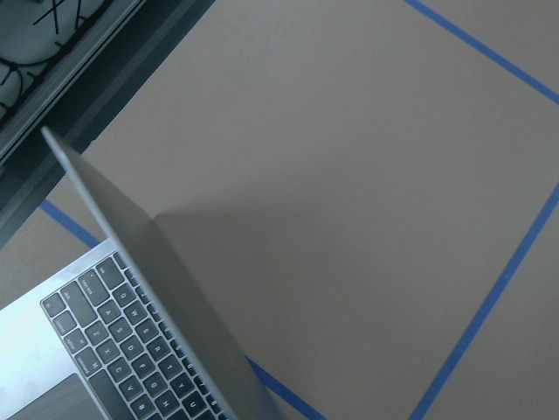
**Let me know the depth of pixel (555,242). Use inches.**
14.8 inches

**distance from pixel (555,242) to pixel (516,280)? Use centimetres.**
5.2 centimetres

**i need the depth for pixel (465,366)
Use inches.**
14.3 inches

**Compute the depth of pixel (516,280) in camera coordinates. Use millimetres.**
372 millimetres

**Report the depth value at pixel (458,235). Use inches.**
14.9 inches

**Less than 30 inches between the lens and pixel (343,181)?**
yes

